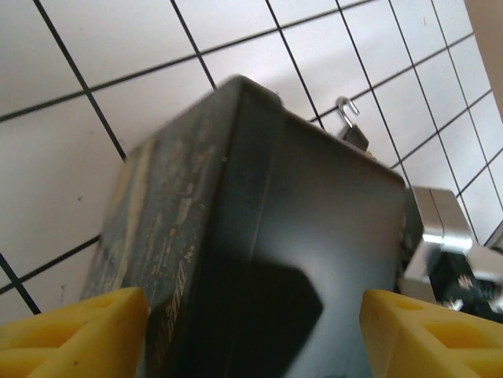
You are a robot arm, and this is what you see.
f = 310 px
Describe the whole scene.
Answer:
A large dark box with a streaky, brownish side sits on a white surface marked with a grid of black lines. A small open padlock lies beyond it, and a silver and black object is at the right. Two yellow gripper fingers show at the bottom corners.
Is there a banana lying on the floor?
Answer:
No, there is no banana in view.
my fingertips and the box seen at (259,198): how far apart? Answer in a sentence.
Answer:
The straight-line distance between the gripper tips and the box seen at (259,198) is 3.3 cm.
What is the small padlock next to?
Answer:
The padlock is next to the large dark box.
